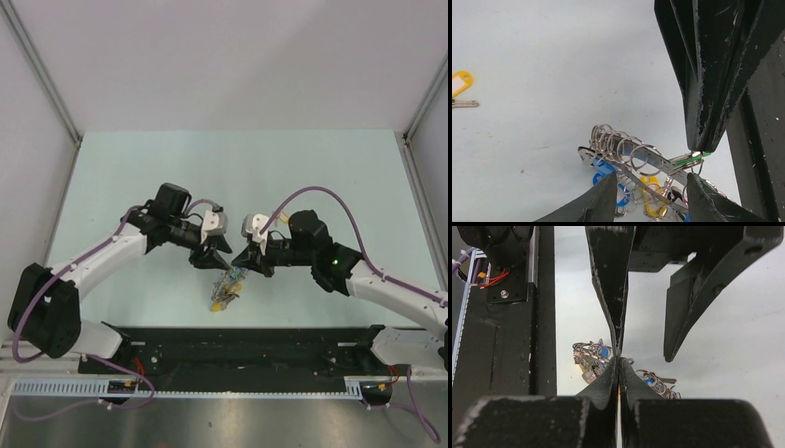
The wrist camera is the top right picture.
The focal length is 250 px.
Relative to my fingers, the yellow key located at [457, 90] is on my left.
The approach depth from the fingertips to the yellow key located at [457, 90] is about 16.2 centimetres.
